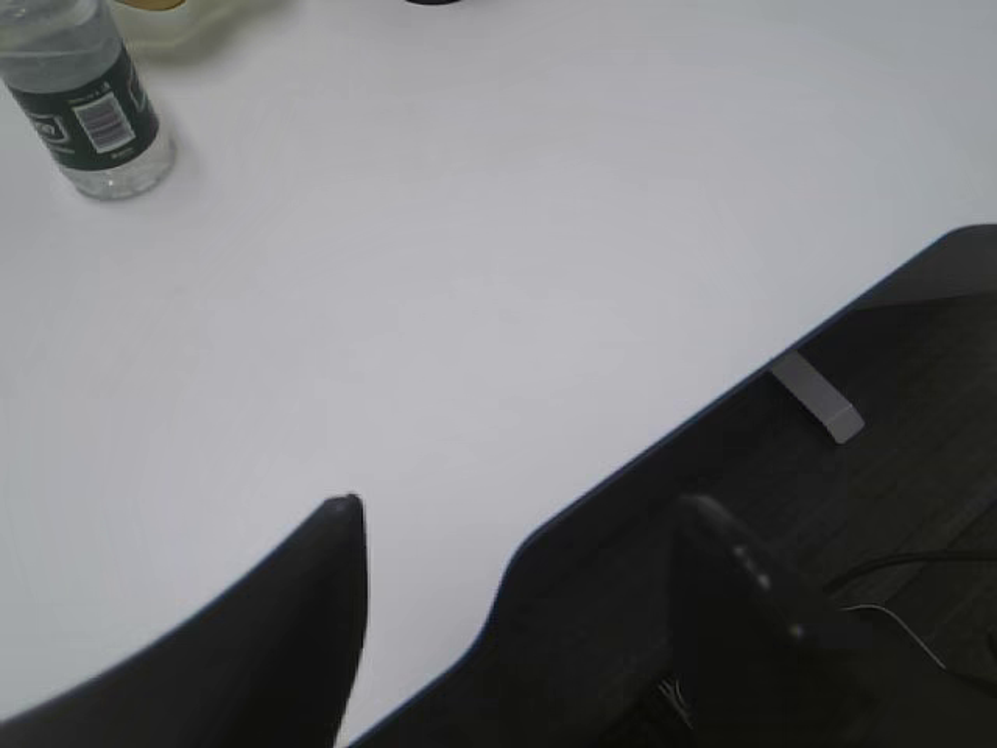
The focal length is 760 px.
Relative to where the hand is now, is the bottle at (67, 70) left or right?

left

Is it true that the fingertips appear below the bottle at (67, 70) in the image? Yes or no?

yes

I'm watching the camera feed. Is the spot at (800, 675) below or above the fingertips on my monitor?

below

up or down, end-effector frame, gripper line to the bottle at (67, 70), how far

2.6 inches up

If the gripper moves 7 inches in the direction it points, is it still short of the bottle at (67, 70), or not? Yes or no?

yes

